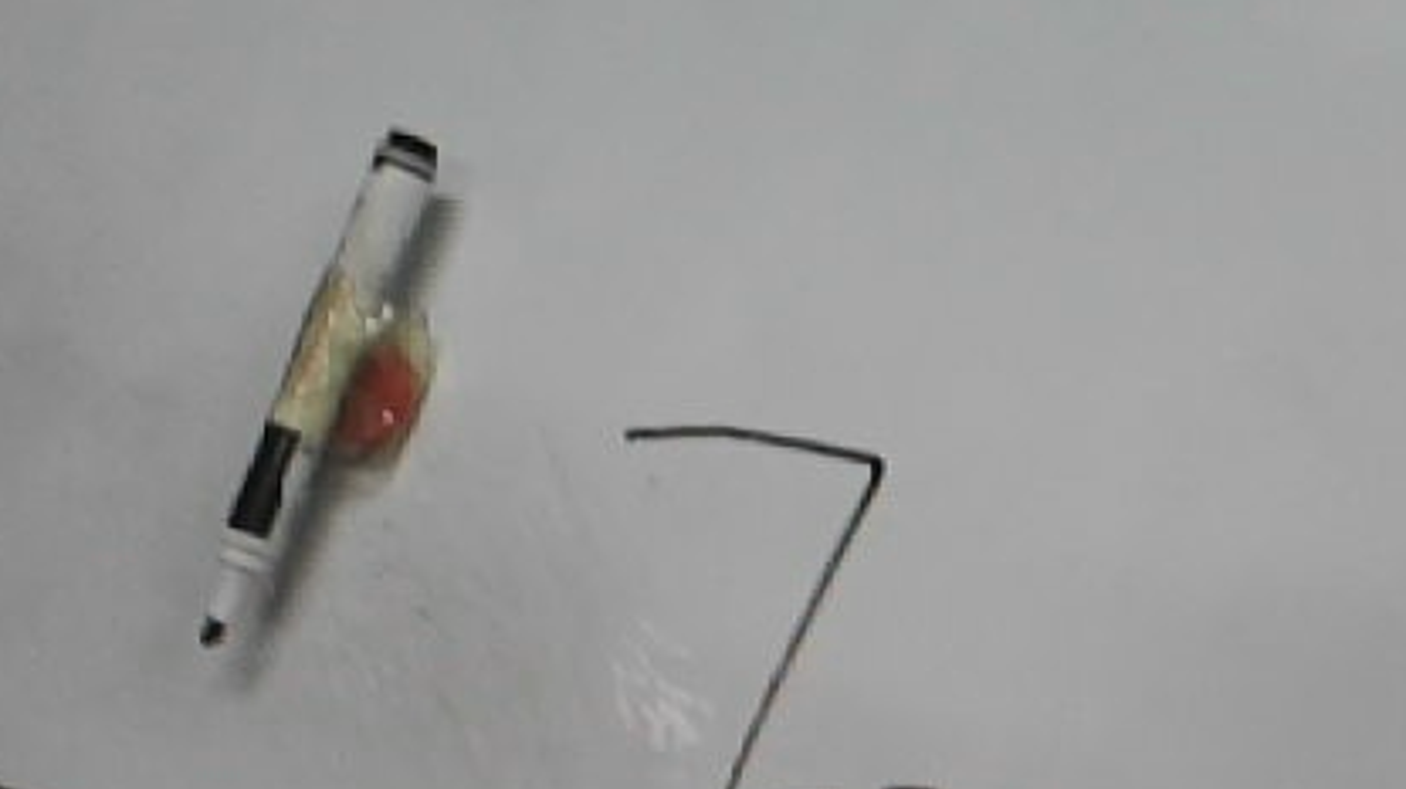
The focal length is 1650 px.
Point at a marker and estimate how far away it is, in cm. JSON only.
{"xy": [350, 306], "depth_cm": 40.9}
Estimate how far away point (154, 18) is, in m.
0.499
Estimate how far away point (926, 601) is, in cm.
35.7
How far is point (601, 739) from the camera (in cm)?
38.2
